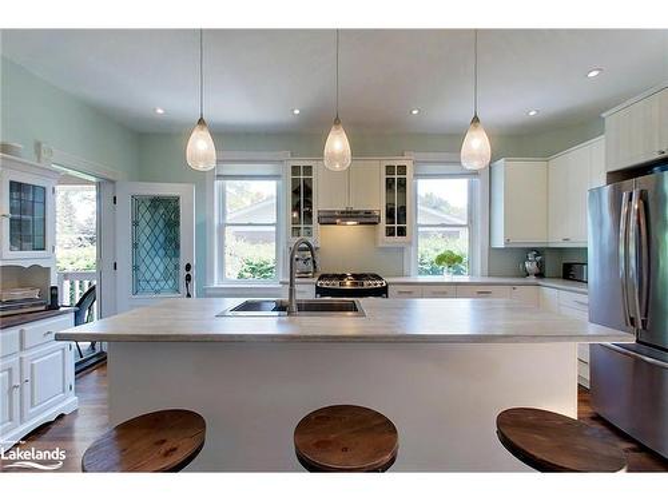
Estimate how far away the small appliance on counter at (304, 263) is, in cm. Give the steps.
Opposite edges: (305, 249), (305, 278)
Physical size ≈ 34.6 cm
Size in pixels = 278 − 249 = 29 px
Focal length ≈ 320 px
Distance = focal length × physical size / size in pixels = 320 × 34.6 / 29 = 381.8 cm
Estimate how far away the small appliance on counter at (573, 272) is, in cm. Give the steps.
Opposite edges: (562, 272), (587, 272)
Physical size ≈ 29.1 cm
Size in pixels = 587 − 562 = 25 px
Distance = focal length × physical size / size in pixels = 320 × 29.1 / 25 = 372.5 cm
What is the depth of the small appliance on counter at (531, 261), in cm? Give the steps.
Opposite edges: (532, 249), (532, 277)
Physical size ≈ 34.4 cm
Size in pixels = 277 − 249 = 28 px
Distance = focal length × physical size / size in pixels = 320 × 34.4 / 28 = 393.1 cm
